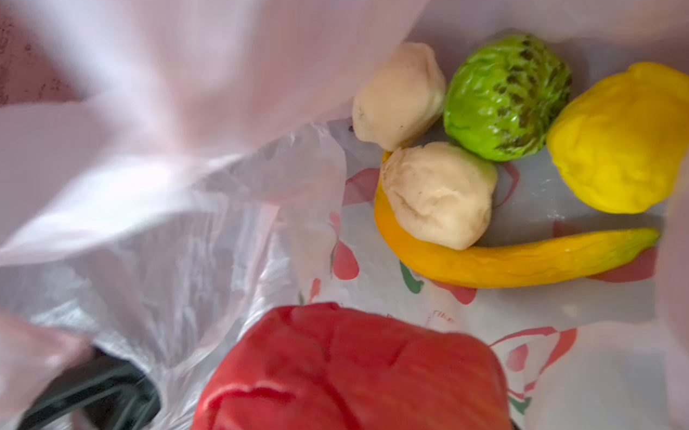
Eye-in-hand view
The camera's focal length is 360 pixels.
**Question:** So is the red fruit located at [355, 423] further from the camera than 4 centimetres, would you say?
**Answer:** yes

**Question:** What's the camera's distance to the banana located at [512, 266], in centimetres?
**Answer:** 23.7 centimetres

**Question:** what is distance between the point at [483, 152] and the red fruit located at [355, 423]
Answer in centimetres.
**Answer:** 19.9 centimetres

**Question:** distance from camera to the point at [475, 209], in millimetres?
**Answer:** 231 millimetres

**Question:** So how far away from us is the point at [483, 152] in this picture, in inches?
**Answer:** 9.0 inches

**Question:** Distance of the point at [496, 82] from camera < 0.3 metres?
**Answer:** yes

